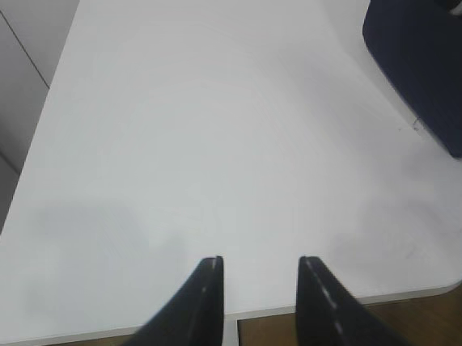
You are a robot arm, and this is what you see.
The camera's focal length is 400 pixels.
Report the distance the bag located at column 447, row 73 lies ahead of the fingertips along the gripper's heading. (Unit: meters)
0.279

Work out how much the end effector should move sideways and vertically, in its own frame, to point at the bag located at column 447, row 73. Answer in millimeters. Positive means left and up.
[-173, 36]

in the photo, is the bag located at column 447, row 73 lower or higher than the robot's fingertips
higher

